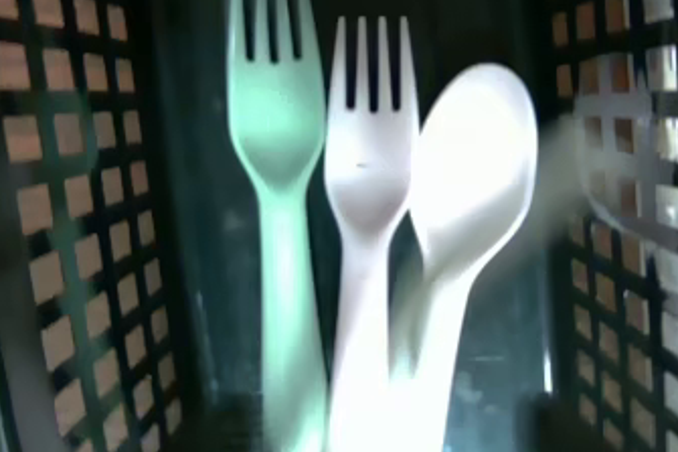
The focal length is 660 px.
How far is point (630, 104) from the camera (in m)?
0.129
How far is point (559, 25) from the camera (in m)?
0.157
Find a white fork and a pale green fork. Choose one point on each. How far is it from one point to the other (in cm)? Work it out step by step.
White fork: at (371, 138), depth ≈ 17.0 cm
Pale green fork: at (272, 88), depth ≈ 17.0 cm
Difference in the image plane ≈ 2.9 cm
Depth difference = 17.0 - 17.0 = 0.0 cm
Total distance = sqrt(difference in the image plane^2 + depth difference^2) = sqrt(2.9^2 + 0.0^2) = 2.9 cm
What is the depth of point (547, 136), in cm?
17.0
